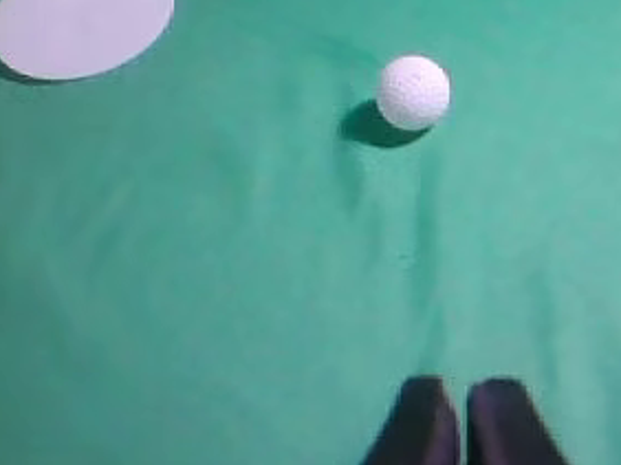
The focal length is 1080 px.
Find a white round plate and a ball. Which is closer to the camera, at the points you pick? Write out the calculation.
White round plate: pixel (82, 14), depth ≈ 71.5 cm
Ball: pixel (415, 87), depth ≈ 56.2 cm
Comparison: 56.2 < 71.5
Closer to the camera: ball
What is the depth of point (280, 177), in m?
0.580
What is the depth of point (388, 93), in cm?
56.6
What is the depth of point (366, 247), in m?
0.533
